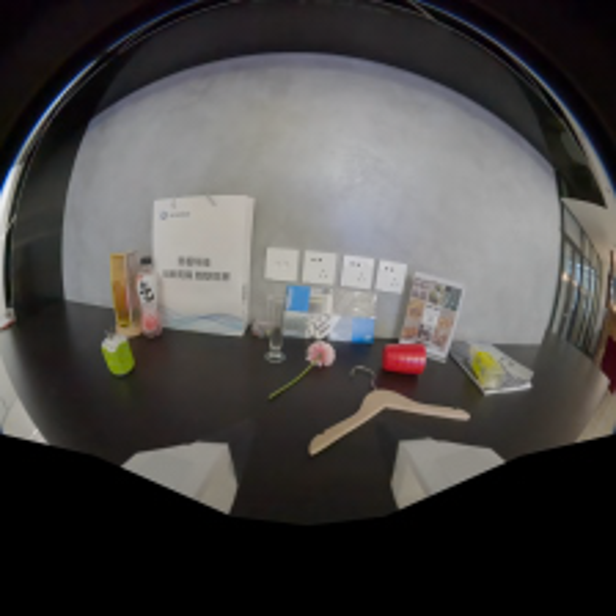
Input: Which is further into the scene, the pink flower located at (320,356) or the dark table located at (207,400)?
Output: the pink flower
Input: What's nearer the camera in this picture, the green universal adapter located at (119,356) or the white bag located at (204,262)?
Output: the green universal adapter
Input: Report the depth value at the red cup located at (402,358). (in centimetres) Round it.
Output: about 48 centimetres
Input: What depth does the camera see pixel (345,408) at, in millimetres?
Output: about 384 millimetres
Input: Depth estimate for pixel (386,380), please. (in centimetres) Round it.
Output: about 47 centimetres
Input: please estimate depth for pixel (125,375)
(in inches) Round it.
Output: about 14 inches
